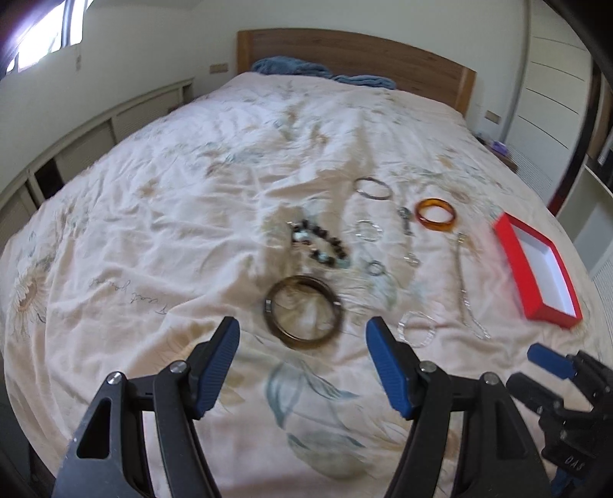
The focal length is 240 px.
Query: Is the surface at (351,111) farther from the camera than the surface at (316,185), or is it the other way around?
Result: The surface at (351,111).
Query: how far is it the surface at (230,89) to the surface at (351,111)
Result: 801 mm.
Query: So how far is the surface at (461,347) from the surface at (396,346)?
Result: 173 mm.
Query: What is the distance between the camera and the surface at (264,100)?
Result: 852 mm.
Query: For this image, determine the depth of the surface at (230,89).
Result: 1060 mm.
Query: Is the surface at (347,444) in excess of 50 mm from the lens? Reply YES or NO.
Result: YES.
